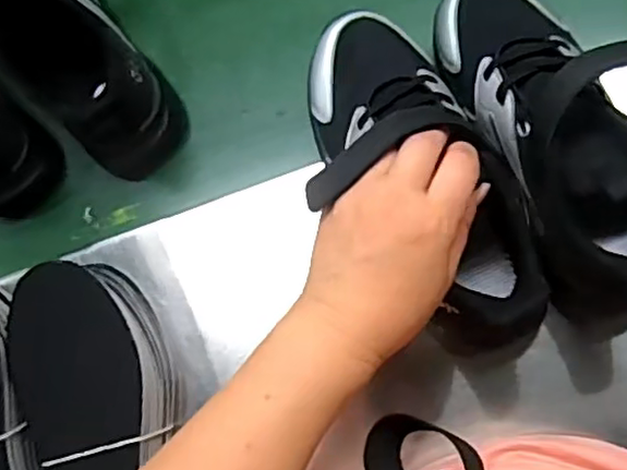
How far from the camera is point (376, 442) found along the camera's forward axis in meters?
0.330

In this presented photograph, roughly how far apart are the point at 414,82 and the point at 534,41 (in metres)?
0.072

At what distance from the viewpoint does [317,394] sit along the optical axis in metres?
0.310

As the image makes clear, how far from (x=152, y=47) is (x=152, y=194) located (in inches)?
4.20

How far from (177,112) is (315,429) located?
0.277 meters

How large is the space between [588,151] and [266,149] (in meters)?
0.226

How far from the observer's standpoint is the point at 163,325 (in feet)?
1.486

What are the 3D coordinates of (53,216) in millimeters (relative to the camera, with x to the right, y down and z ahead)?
(-182, -13, 504)

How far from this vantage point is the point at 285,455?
0.299 meters

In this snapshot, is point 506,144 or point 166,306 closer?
point 506,144

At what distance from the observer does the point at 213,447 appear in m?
0.292

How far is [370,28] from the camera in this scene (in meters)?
0.425

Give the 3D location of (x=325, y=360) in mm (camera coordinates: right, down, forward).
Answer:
(6, 56, 313)

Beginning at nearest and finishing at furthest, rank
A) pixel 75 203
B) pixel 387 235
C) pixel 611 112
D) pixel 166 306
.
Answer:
1. pixel 387 235
2. pixel 611 112
3. pixel 166 306
4. pixel 75 203

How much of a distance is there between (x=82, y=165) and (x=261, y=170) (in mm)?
124

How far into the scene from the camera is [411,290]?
1.036 feet

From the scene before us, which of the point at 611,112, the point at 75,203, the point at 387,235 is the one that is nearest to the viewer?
the point at 387,235

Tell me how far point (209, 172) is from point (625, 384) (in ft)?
1.080

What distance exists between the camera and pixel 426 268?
1.034ft

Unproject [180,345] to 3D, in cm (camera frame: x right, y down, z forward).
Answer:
(-8.5, 7.1, 45.4)

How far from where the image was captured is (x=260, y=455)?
0.960 ft

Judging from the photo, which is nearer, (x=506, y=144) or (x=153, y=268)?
(x=506, y=144)
